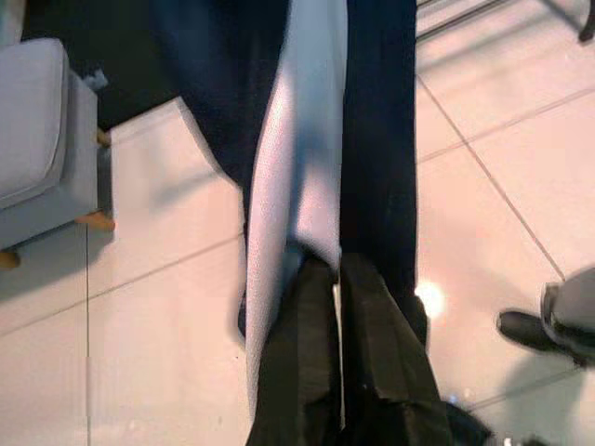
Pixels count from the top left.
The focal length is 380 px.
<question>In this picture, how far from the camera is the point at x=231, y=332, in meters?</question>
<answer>Somewhere near 0.846 m.</answer>
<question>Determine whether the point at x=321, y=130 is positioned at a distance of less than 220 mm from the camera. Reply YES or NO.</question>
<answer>YES</answer>
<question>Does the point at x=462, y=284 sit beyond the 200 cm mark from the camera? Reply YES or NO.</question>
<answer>NO</answer>
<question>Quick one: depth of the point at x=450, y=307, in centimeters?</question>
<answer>Around 76.6 cm.</answer>
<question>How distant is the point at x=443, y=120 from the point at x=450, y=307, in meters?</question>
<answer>Looks like 0.488 m.</answer>
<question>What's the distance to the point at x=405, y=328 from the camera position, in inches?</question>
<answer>About 2.7 in.</answer>
